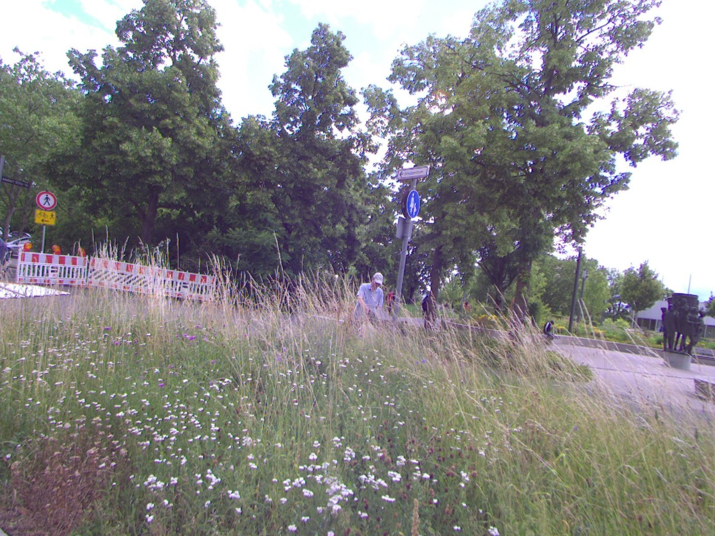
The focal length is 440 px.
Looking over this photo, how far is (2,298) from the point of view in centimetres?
390

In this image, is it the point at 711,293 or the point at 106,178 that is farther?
the point at 711,293

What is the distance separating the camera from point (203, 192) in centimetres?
1716

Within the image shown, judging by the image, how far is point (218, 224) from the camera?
17933 millimetres

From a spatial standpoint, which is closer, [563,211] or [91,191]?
[563,211]

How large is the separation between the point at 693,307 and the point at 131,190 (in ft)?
80.9

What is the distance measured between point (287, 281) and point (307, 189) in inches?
154

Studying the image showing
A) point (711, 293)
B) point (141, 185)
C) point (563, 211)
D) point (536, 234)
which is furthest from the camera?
point (711, 293)

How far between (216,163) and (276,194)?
8.63ft

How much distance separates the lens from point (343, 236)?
2040 centimetres

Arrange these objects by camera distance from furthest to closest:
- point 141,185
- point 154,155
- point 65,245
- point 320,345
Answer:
point 65,245 → point 141,185 → point 154,155 → point 320,345

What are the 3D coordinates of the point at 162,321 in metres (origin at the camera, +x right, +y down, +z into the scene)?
(-2.20, 0.58, 4.89)

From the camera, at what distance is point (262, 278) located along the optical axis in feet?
53.6

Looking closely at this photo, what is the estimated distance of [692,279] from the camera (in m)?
48.1

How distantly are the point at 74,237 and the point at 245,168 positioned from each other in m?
8.04

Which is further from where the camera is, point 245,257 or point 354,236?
point 354,236

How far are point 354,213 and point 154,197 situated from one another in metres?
8.33

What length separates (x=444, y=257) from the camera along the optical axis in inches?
635

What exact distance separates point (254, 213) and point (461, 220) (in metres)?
9.08

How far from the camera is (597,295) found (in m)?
43.3

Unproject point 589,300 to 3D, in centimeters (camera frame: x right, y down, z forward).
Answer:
(2249, 311, 4369)

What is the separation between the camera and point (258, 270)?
16.6 meters

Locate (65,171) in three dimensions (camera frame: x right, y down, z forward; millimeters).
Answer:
(-10352, -3286, 15349)
